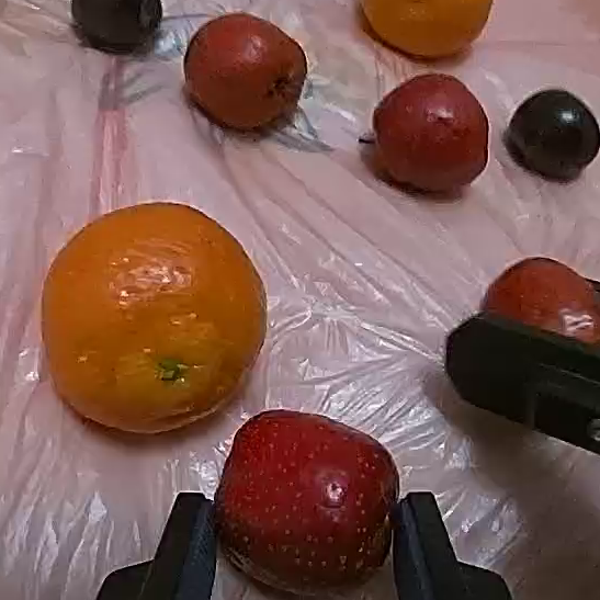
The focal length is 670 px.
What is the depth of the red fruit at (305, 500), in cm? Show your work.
Actual span ~ 3.3 cm
Edge pixels: (288, 594), (321, 414)
Apparent span = sqrt((321 - 288)**2 + (594 - 414)**2) = 183 px
Distance from the camera = focal length * actual span / apparent span = 670 * 3.3 / 183 = 12.1 cm
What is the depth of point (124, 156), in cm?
16.0
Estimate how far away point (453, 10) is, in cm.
19.8
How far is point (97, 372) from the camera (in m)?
0.114
